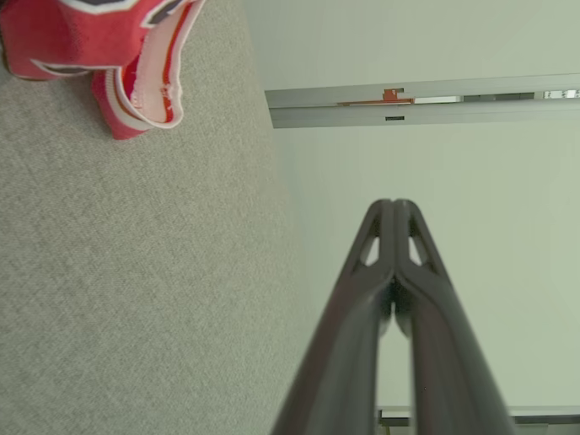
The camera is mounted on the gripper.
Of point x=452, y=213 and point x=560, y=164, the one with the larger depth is point x=452, y=213.
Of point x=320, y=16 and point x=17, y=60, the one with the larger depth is point x=320, y=16.
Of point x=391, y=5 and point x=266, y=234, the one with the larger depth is point x=391, y=5.
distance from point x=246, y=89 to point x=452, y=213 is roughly 55.5 centimetres
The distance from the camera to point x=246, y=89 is 36.6 centimetres.
